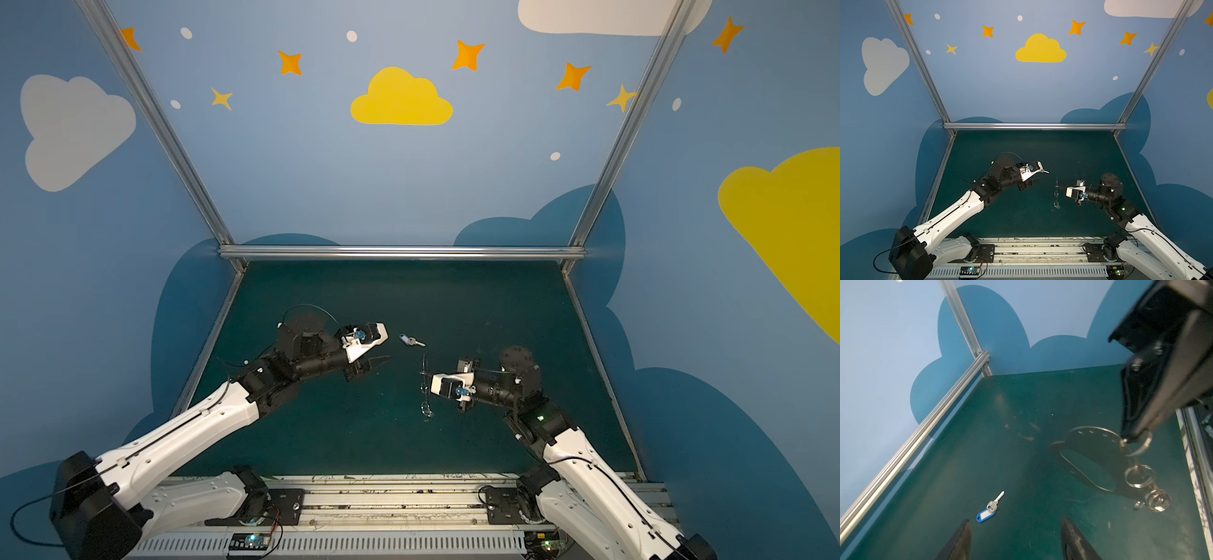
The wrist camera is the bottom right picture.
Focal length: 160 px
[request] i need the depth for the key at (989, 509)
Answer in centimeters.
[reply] 34.4cm
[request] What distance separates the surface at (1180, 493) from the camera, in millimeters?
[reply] 295mm
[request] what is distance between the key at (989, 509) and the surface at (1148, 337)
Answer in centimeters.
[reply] 37.6cm
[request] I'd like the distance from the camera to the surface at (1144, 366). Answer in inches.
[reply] 6.1in
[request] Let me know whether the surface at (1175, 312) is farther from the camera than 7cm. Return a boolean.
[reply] true
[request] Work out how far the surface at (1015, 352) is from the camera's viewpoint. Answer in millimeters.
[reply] 706mm
